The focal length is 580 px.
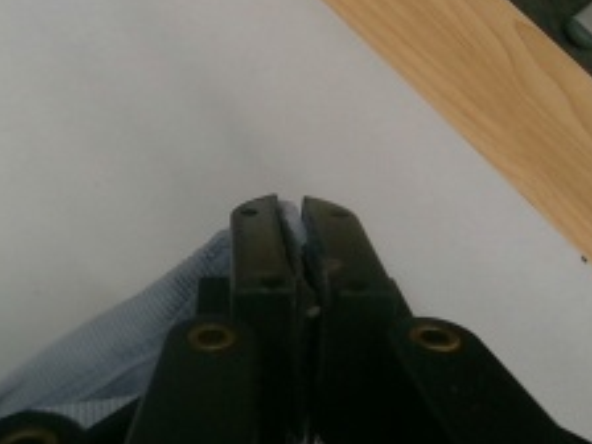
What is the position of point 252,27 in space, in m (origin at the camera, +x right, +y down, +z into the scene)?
(-0.017, -0.073, 0.214)

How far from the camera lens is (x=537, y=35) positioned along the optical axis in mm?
282

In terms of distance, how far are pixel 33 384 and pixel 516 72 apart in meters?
0.236

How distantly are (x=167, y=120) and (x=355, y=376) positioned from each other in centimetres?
13.3

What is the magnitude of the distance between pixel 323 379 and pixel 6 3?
17.8 centimetres

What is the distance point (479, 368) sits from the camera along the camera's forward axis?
69mm

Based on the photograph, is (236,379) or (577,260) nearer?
(236,379)

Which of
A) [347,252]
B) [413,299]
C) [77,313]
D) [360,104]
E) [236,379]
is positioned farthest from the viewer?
[360,104]

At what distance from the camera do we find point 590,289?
0.704ft

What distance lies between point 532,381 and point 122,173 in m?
0.148

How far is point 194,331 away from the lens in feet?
0.244

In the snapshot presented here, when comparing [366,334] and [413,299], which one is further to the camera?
[413,299]

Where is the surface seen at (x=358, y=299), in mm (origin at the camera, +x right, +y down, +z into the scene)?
(8, 11, 80)

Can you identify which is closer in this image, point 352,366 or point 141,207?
point 352,366

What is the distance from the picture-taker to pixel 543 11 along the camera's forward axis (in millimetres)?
1220

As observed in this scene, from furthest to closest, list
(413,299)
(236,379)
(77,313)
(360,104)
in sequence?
1. (360,104)
2. (413,299)
3. (77,313)
4. (236,379)

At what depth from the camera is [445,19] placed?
0.881 feet

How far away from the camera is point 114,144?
7.19 inches

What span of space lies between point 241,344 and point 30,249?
11.7 centimetres

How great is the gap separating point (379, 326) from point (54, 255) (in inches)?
4.68

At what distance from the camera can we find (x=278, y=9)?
0.721ft

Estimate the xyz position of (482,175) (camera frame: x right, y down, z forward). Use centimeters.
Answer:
(6.7, -1.7, 21.9)

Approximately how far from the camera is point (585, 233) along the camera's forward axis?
0.818ft
